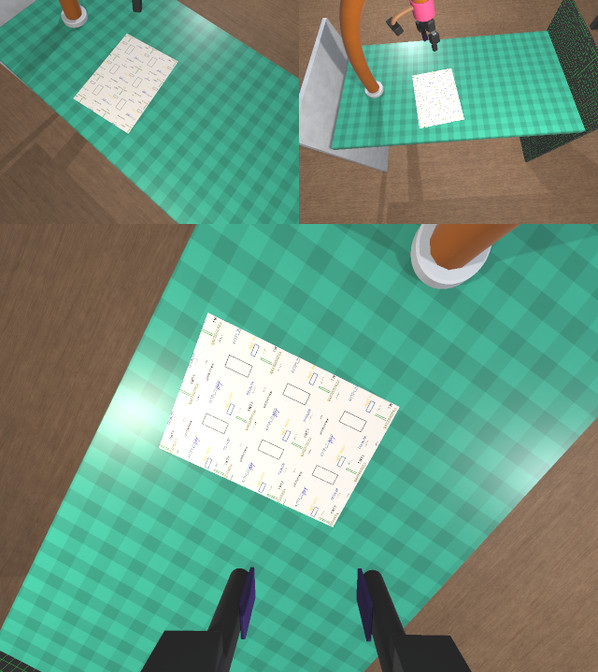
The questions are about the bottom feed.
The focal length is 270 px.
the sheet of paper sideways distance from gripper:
47 millimetres left
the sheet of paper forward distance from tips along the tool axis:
275 millimetres
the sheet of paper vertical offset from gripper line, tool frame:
52 millimetres up
